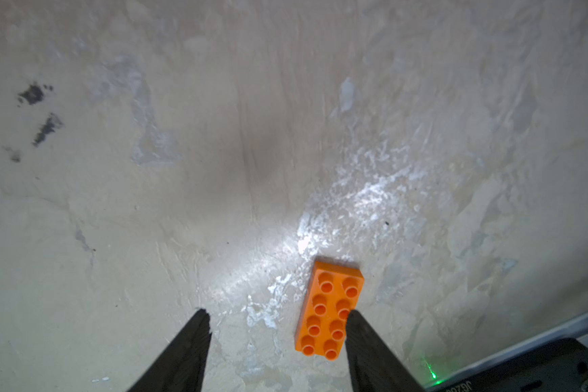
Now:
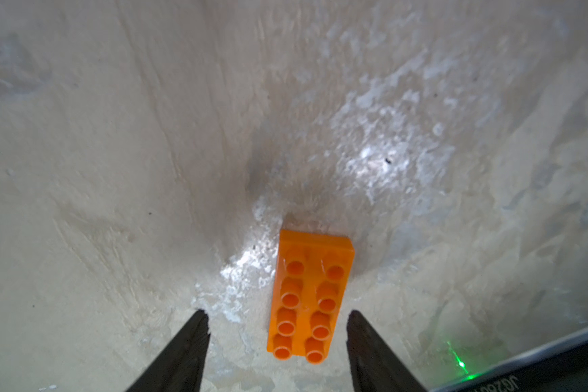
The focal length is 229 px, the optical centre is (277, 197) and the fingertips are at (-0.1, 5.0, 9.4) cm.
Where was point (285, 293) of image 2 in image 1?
[317, 304]
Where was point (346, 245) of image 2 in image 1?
[358, 275]
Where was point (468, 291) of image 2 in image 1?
[435, 313]
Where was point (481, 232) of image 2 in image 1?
[443, 272]
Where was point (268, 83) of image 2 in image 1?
[320, 173]
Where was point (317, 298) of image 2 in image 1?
[337, 309]
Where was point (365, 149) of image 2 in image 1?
[374, 215]
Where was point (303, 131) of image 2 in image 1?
[338, 201]
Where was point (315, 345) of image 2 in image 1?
[331, 345]
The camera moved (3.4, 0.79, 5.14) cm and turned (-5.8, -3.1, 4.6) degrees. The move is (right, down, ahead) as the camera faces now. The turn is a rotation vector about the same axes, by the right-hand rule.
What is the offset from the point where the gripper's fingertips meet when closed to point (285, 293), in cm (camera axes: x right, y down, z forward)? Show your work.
Match in image 1: (317, 304)
Lens distortion: small
Without the rotation = (317, 304) rotated by (5.8, 3.1, -4.6) degrees = (335, 274)
Disparity in x = 335 − 285 = 50 px
Pixels from centre = 335 − 277 = 58 px
Depth = (focal length × move right − pixels from centre × move ahead) / disparity = (229 × 3.4 − 58 × 5.14) / 50 = (778.6 − 298.12) / 50 = 480.48 / 50 = 9.6 cm
Right of the camera ≈ 0.3 cm
Down from the camera ≈ 3.8 cm
Offset = (right, down, depth) − fingertips = (0.3, 3.8, 9.6) − (-0.1, 5.0, 9.4) = (0.4, -1.2, 0.2) cm
Would the fingertips close on that exact spot? maybe
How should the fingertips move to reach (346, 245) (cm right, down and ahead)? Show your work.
Match in image 1: (358, 275)
Lens distortion: small
Without the rotation = (358, 275) rotated by (5.8, 3.1, -4.6) degrees = (375, 244)
Disparity in x = 375 − 346 = 29 px
Pixels from centre = 375 − 277 = 98 px
Depth = (focal length × move right − pixels from centre × move ahead) / disparity = (229 × 3.4 − 98 × 5.14) / 29 = (778.6 − 503.72) / 29 = 274.88 / 29 = 9.5 cm
Right of the camera ≈ 2.9 cm
Down from the camera ≈ 1.8 cm
Offset = (right, down, depth) − fingertips = (2.9, 1.8, 9.5) − (-0.1, 5.0, 9.4) = (3.0, -3.2, 0.1) cm
Would the fingertips close on that exact spot? no
